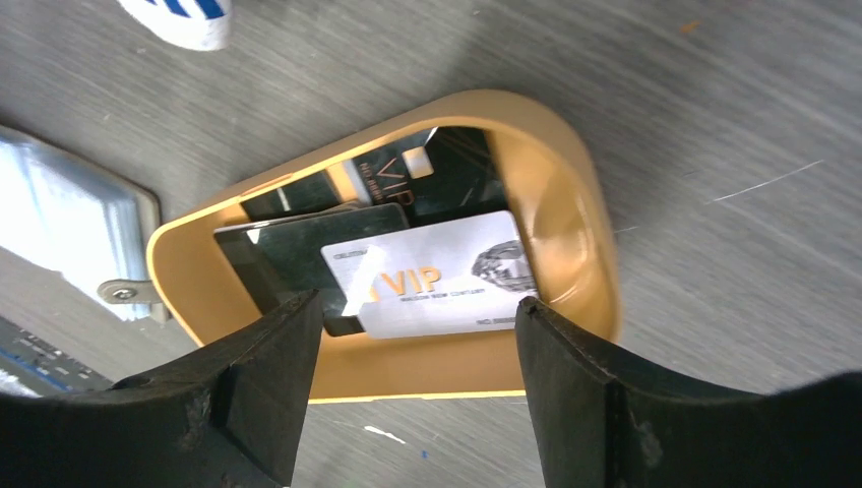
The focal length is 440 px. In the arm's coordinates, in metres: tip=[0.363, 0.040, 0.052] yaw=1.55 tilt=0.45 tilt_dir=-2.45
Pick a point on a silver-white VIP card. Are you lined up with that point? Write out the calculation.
Silver-white VIP card: pixel (435, 279)
Going straight down, the gripper lands at: (443, 253)
Offset right in the image ~ -0.004 m
Offset up in the image ~ -0.013 m
Image right, in the arm's axes = (cos(yaw), sin(yaw)) = (cos(1.55), sin(1.55)) = (0.021, 1.000)
Image up, in the arm's axes = (-sin(yaw), cos(yaw)) = (-1.000, 0.021)
Move = offset right * image right + offset up * image up = -0.004 * (0.021, 1.000) + (-0.013) * (-1.000, 0.021) = (0.013, -0.004) m
Goal = tip + move = (0.363, 0.040) + (0.013, -0.004) = (0.376, 0.036) m
Length of the move = sqrt(0.013**2 + (-0.004)**2) = 0.014 m
Lined up (within 0.02 m)? 0.014 < 0.02, so yes
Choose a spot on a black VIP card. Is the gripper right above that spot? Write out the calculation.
Black VIP card: pixel (270, 251)
Going straight down, the gripper lands at: (443, 253)
Offset right in the image ~ -0.084 m
Offset up in the image ~ -0.015 m
Image right, in the arm's axes = (cos(yaw), sin(yaw)) = (cos(1.55), sin(1.55)) = (0.021, 1.000)
Image up, in the arm's axes = (-sin(yaw), cos(yaw)) = (-1.000, 0.021)
Move = offset right * image right + offset up * image up = -0.084 * (0.021, 1.000) + (-0.015) * (-1.000, 0.021) = (0.013, -0.084) m
Goal = tip + move = (0.363, 0.040) + (0.013, -0.084) = (0.376, -0.044) m
Length of the move = sqrt(0.013**2 + (-0.084)**2) = 0.085 m
Lined up (within 0.02 m)? 0.085 >= 0.02, so no
